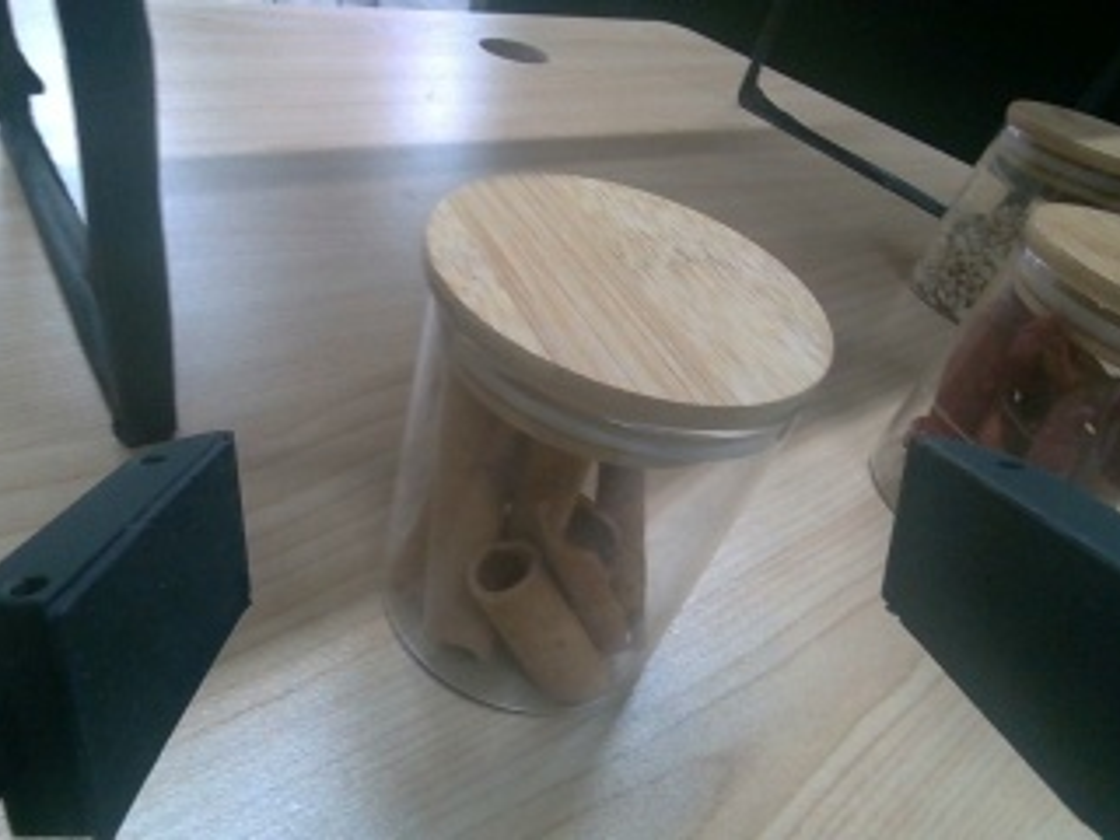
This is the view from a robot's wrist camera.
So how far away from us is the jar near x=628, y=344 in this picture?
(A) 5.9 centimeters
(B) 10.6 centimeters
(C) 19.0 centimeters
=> (B)
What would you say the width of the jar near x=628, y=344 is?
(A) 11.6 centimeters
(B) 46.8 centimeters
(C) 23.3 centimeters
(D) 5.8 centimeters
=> (D)
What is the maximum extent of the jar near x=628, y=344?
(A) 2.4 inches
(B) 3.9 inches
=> (B)
